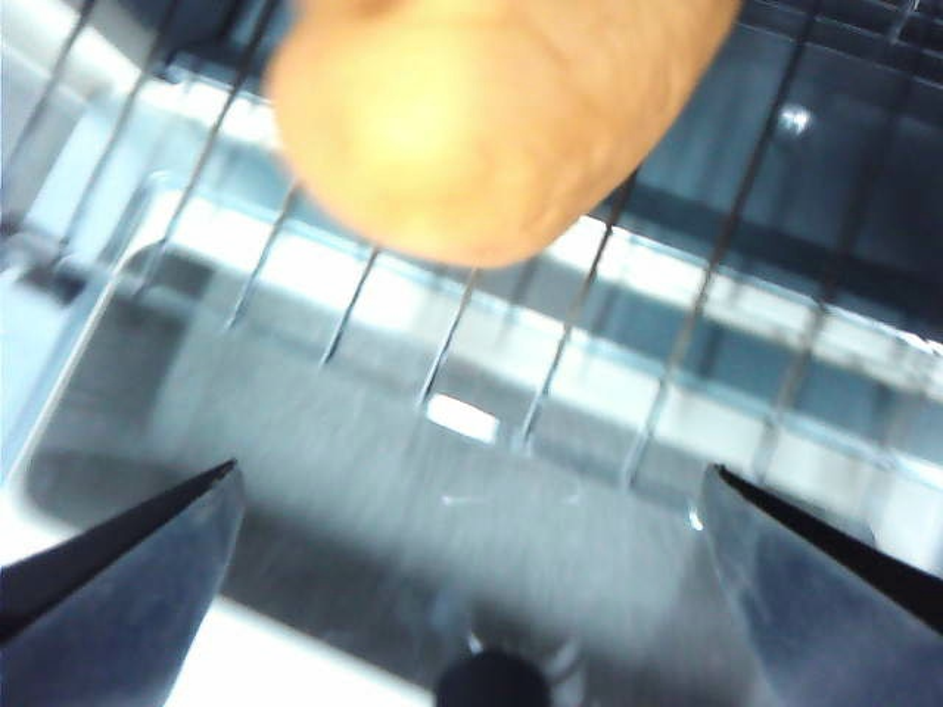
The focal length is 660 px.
Question: In the robot's wrist image, does the tool tip move up or down to aim at the potato? Answer in JSON.
Answer: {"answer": "up"}

Question: Where does the potato sit laterally compared with the fingertips in inches? Answer in JSON. Use signs: + is right.
Answer: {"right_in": -0.2}

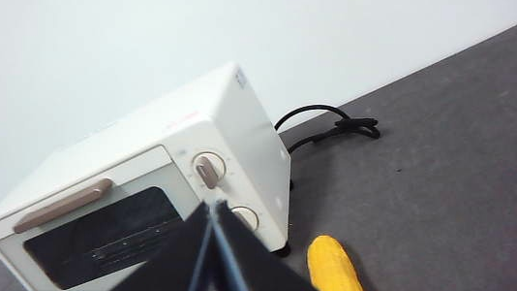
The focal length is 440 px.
Question: In the robot's wrist image, does the tool tip move up or down to aim at the yellow vegetable? Answer in JSON.
Answer: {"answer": "down"}

Question: Where does the yellow vegetable sit laterally compared with the fingertips in inches? Answer in JSON. Positive means right.
Answer: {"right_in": 4.3}

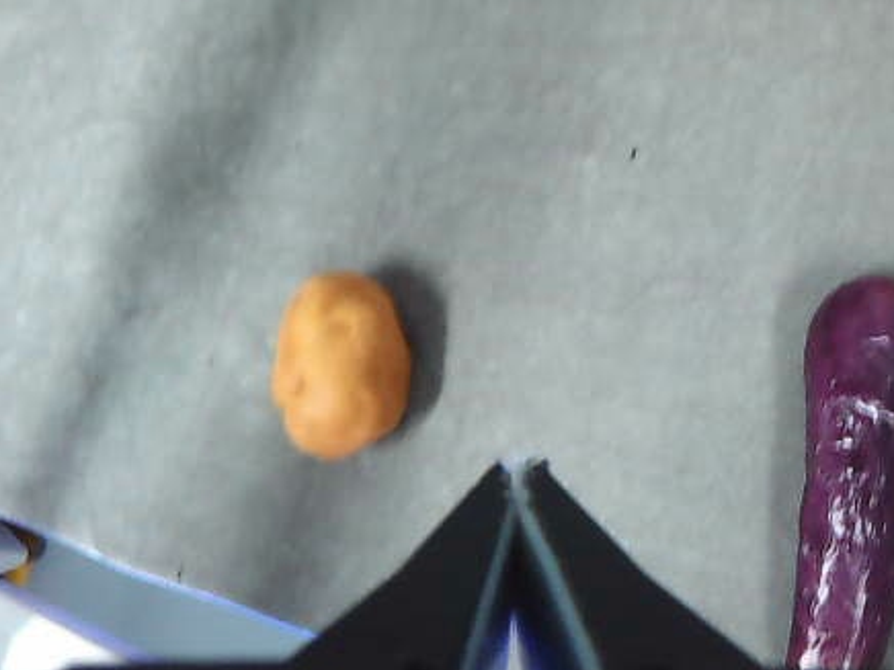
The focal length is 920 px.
Question: Where does the purple vegetable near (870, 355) sit laterally compared with the fingertips in inches? Answer in JSON. Positive means right.
Answer: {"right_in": 4.7}

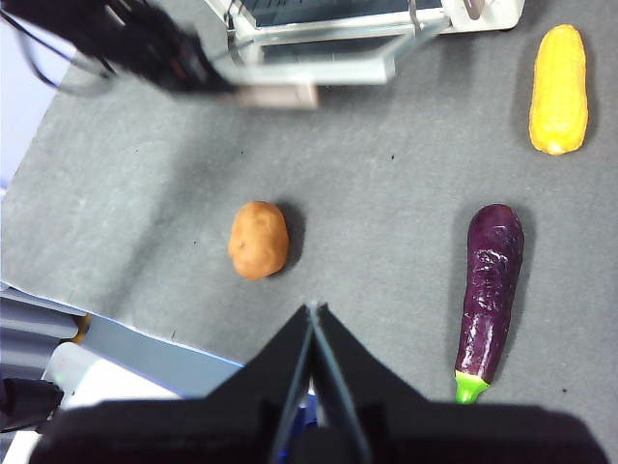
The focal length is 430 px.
Question: Where does the yellow corn sit laterally compared with the fingertips in inches? Answer in JSON. Count right as positive.
Answer: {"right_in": 8.1}

